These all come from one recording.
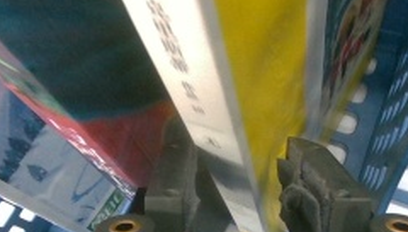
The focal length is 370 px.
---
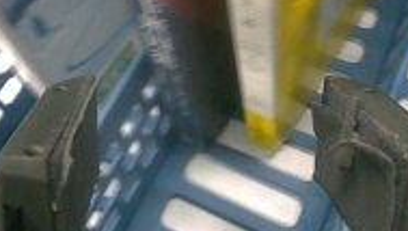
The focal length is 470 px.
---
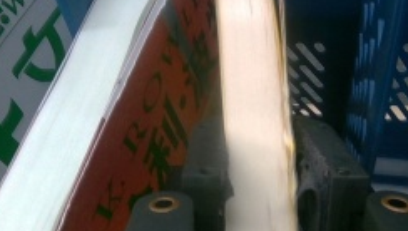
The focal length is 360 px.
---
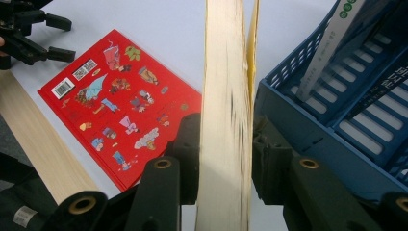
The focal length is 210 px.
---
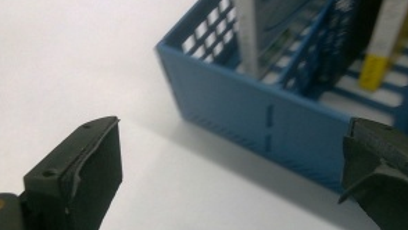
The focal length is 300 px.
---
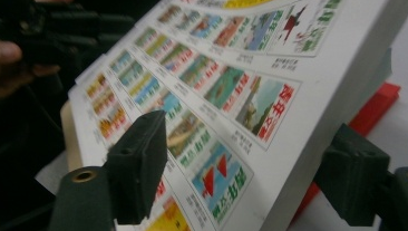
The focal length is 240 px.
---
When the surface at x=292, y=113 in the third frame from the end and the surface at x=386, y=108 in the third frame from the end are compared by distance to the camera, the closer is the surface at x=292, y=113 in the third frame from the end.
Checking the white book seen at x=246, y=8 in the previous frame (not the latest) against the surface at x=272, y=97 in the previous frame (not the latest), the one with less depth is the surface at x=272, y=97 in the previous frame (not the latest).
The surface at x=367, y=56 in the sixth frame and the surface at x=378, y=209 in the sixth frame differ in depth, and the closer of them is the surface at x=378, y=209 in the sixth frame.
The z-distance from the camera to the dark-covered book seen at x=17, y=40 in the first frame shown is 0.056 m.
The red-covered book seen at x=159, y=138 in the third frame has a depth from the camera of 0.090 m.
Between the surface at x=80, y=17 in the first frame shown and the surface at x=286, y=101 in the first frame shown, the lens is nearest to the surface at x=80, y=17 in the first frame shown.
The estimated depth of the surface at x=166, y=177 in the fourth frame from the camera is 0.063 m.
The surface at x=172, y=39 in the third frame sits 0.108 m from the camera.
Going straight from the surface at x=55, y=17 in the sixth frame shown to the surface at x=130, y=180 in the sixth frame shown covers 0.279 m.
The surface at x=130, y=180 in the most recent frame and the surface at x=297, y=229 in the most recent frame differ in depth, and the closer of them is the surface at x=130, y=180 in the most recent frame.
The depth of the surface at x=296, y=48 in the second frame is 0.177 m.
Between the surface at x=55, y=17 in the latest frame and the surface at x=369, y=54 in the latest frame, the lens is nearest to the surface at x=369, y=54 in the latest frame.
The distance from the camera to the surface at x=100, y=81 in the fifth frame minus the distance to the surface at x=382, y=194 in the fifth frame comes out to 0.235 m.
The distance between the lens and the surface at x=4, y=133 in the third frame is 0.140 m.
